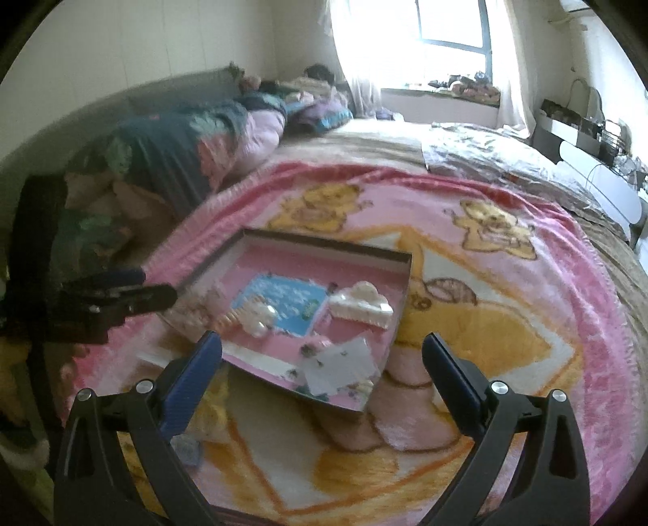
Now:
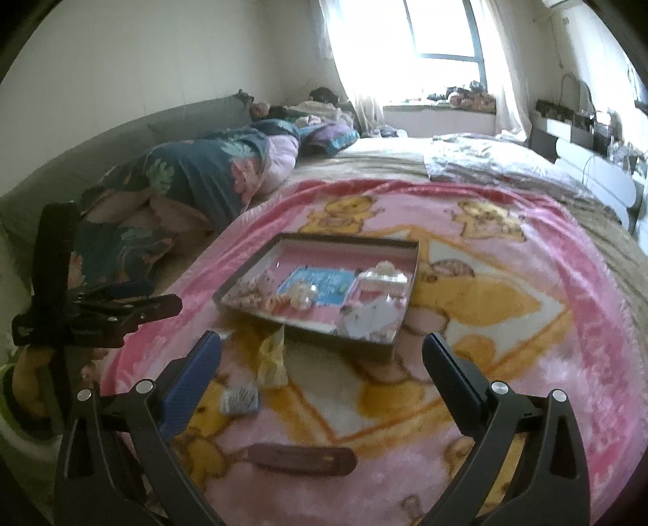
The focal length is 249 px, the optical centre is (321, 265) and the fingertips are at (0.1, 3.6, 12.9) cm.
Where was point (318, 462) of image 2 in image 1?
out of view
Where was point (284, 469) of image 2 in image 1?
out of view
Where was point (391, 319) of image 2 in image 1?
[364, 373]
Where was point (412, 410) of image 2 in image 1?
[379, 486]
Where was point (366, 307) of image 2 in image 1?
[334, 351]
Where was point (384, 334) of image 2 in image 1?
[353, 392]
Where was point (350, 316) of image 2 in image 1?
[312, 360]
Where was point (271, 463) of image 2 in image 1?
out of view
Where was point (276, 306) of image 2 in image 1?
[225, 330]
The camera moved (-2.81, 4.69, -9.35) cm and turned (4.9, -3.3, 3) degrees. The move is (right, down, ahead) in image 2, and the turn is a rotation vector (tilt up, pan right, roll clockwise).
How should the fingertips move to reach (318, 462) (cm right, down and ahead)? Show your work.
Same point in image 1: out of view, so can't triangulate
Estimated depth ≈ 18.2 cm
Right of the camera ≈ -0.3 cm
Down from the camera ≈ 18.7 cm
Offset = (right, down, depth) − fingertips = (-0.3, 18.7, 18.2) − (0.1, 3.6, 12.9) = (-0.4, 15.1, 5.3) cm
Would closing now pinch that exact spot? no
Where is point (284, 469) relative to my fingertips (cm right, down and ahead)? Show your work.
Same point in image 1: out of view, so can't triangulate
Estimated depth ≈ 18.0 cm
Right of the camera ≈ -3.6 cm
Down from the camera ≈ 19.9 cm
Offset = (right, down, depth) − fingertips = (-3.6, 19.9, 18.0) − (0.1, 3.6, 12.9) = (-3.7, 16.3, 5.1) cm
Would closing now pinch that exact spot? no
